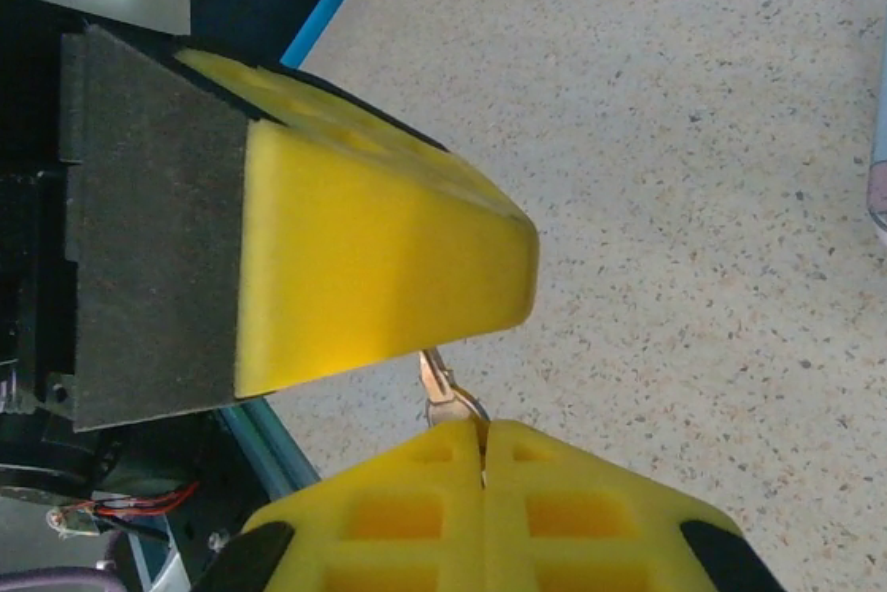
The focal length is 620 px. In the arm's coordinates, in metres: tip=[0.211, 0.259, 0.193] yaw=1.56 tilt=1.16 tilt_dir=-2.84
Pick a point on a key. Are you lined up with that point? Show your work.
Key: pixel (445, 395)
Spot straight below the gripper: (790, 563)
Offset right in the image ≈ -0.004 m
Offset up in the image ≈ 0.008 m
Image right, in the arm's axes = (cos(yaw), sin(yaw)) = (cos(1.56), sin(1.56)) = (0.011, 1.000)
Image up, in the arm's axes = (-sin(yaw), cos(yaw)) = (-1.000, 0.011)
Move = offset right * image right + offset up * image up = -0.004 * (0.011, 1.000) + 0.008 * (-1.000, 0.011) = (-0.008, -0.004) m
Goal = tip + move = (0.211, 0.259) + (-0.008, -0.004) = (0.203, 0.255) m
Length of the move = sqrt((-0.008)^2 + (-0.004)^2) = 0.009 m
Lined up (within 0.02 m)? 0.009 < 0.02, so yes
